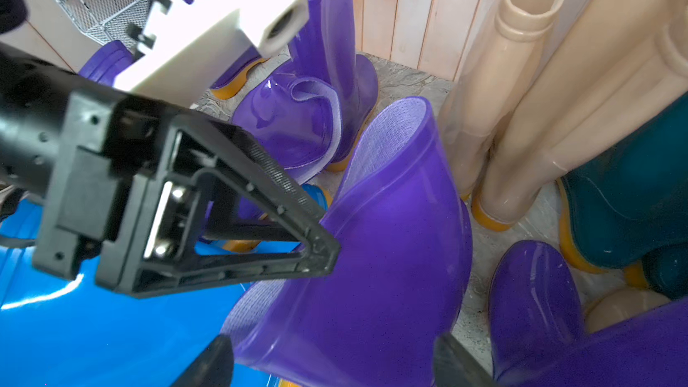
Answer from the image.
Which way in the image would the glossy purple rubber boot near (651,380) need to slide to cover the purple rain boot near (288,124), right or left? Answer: Left.
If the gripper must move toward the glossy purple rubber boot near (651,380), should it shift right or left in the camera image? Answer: Right.
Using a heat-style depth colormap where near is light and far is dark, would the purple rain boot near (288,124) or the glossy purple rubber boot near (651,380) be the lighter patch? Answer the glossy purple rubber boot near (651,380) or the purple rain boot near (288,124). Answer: The glossy purple rubber boot.
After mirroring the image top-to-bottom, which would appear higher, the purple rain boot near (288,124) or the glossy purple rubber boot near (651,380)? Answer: The glossy purple rubber boot.
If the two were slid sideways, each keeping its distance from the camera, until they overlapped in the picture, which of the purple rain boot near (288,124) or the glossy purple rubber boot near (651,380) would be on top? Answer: The glossy purple rubber boot.
